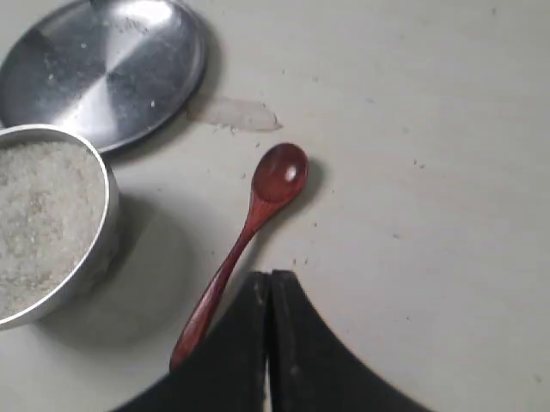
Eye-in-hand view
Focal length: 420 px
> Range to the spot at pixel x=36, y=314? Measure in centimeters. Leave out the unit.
24.4
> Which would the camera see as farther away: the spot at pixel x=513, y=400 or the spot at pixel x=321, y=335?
spot at pixel x=513, y=400
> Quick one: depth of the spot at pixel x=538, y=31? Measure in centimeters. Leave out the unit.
34.7
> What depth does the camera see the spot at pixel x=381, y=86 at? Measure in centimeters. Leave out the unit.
34.6
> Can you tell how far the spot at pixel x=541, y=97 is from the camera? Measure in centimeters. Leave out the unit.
31.9
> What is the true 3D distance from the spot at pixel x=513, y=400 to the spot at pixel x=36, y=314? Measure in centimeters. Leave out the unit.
27.2
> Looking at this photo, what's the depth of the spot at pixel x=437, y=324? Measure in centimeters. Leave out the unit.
25.9
